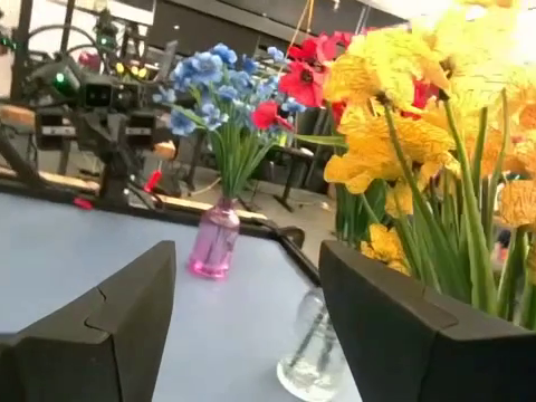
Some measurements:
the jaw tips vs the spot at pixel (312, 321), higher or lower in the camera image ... higher
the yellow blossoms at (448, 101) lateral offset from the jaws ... 7.1 centimeters to the right
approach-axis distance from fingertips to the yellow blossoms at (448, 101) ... 3.9 centimeters
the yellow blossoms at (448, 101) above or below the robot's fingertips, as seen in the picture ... above
